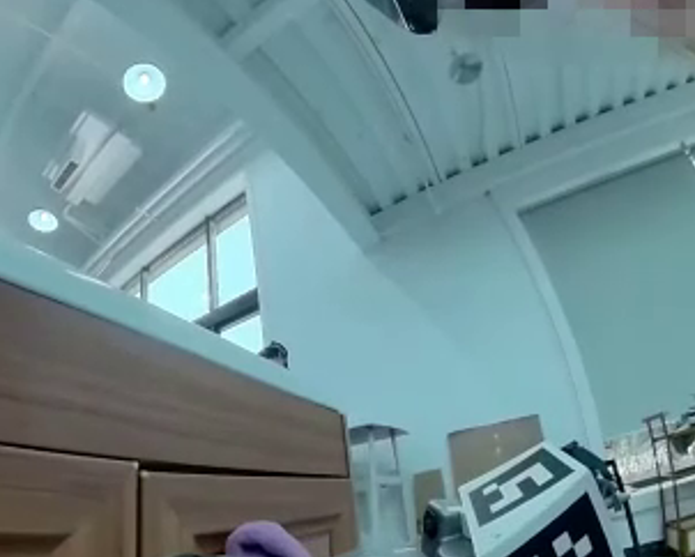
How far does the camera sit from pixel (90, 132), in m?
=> ~3.701 m
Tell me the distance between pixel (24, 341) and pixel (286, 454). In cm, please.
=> ~21.9 cm
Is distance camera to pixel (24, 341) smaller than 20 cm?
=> yes
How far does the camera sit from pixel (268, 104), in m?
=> ~2.022 m
